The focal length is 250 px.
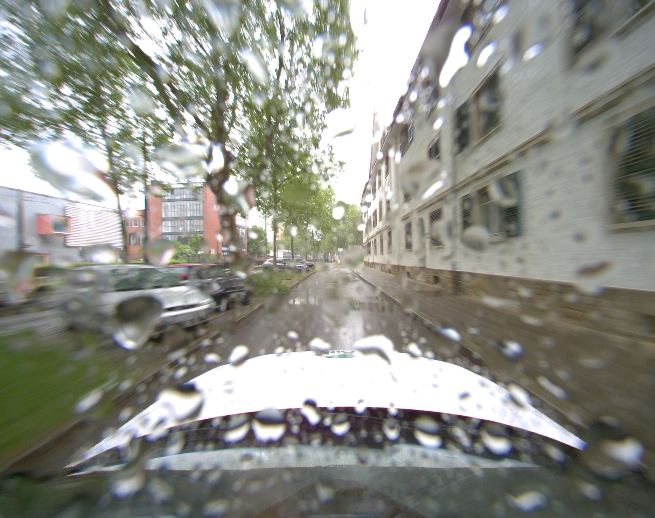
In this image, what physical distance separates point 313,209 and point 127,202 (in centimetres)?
1672

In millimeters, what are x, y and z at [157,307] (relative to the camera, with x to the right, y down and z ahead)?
(-3237, 913, 4549)

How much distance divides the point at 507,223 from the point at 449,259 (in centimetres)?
350

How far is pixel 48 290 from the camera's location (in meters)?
9.82

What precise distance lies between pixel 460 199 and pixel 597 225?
4.59 m

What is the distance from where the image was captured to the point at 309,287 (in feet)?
46.7

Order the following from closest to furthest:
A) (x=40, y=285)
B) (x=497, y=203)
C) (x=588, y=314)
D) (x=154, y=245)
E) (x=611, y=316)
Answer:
(x=611, y=316), (x=588, y=314), (x=497, y=203), (x=40, y=285), (x=154, y=245)

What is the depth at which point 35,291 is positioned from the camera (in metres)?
9.24

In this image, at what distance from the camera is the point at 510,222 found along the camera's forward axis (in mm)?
6054

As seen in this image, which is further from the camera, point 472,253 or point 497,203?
point 472,253

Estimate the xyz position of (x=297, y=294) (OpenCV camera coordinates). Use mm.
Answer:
(-1649, 1703, 11649)

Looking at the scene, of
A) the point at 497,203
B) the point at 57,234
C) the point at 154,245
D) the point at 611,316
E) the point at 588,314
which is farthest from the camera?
the point at 154,245

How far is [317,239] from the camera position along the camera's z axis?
4837cm

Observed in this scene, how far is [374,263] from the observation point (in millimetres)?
27055

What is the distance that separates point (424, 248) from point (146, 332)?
40.2 ft

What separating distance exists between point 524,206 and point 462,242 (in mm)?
2881

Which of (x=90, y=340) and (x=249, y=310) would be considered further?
(x=249, y=310)

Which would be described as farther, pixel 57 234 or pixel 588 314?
pixel 57 234

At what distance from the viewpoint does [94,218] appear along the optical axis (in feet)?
87.5

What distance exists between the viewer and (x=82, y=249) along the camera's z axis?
26.0 metres

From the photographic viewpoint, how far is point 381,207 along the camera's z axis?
22603 mm

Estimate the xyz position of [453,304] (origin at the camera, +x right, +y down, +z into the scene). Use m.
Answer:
(3.44, 1.31, 6.92)

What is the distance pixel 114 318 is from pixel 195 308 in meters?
1.39
